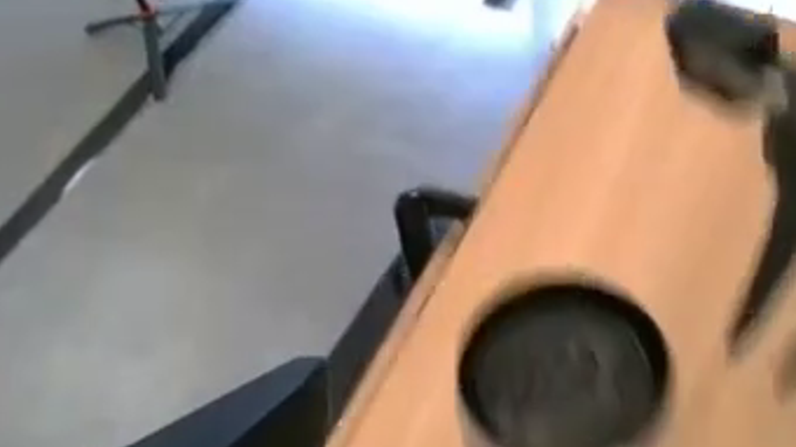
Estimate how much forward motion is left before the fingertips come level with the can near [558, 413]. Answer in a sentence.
Ignoring sideways offset, the can near [558, 413] is ahead of the fingertips along the approach axis by 64 mm.

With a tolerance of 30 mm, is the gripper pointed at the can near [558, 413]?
no

